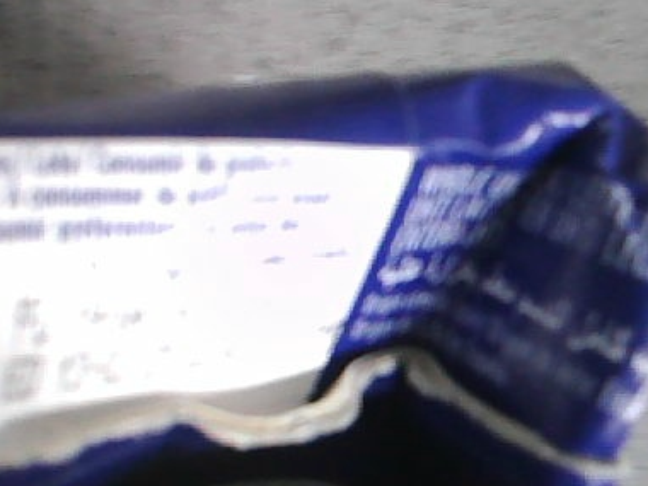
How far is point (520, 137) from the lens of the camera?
0.072 m

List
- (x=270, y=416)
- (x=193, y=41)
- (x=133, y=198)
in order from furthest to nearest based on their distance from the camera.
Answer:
(x=193, y=41), (x=270, y=416), (x=133, y=198)

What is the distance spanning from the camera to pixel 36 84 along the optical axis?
9.96 inches

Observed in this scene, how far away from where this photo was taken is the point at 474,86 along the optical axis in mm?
73

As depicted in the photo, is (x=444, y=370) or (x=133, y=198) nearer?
(x=133, y=198)

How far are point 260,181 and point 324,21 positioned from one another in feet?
0.760

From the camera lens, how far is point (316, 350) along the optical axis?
77 millimetres

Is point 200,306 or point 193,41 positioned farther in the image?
point 193,41

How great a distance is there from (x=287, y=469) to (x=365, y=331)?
0.050 ft

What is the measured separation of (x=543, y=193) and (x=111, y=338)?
3.9 cm

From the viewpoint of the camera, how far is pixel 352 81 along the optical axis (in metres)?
0.070

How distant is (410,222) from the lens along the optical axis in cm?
7.2

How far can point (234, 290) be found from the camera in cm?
6.7

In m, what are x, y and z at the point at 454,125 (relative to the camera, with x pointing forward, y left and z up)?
(0.070, -0.011, 0.010)

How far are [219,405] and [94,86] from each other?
0.671ft

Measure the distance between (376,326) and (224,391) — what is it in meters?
0.016

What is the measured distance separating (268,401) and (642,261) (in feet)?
0.112

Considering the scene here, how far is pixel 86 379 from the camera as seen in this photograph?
6.5cm

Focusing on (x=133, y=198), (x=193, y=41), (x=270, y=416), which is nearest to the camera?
(x=133, y=198)

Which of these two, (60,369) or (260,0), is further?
(260,0)

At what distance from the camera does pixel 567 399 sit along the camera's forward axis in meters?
0.071

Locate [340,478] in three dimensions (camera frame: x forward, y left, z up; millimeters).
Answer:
(84, -2, -23)

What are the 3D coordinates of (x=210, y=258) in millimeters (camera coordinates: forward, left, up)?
(64, 9, -1)
